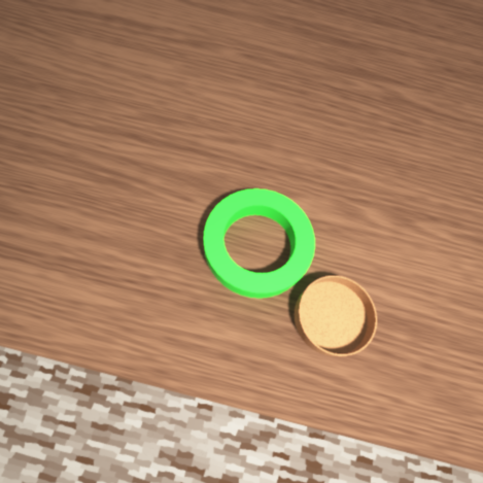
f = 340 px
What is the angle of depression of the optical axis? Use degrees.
68

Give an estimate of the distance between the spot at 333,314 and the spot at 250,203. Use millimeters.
144

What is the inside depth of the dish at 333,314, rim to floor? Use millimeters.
18

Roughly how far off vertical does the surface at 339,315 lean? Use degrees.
90

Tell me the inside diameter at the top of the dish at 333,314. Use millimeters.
75

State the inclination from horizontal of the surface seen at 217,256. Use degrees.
0

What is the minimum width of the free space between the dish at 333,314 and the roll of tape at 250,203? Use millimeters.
11

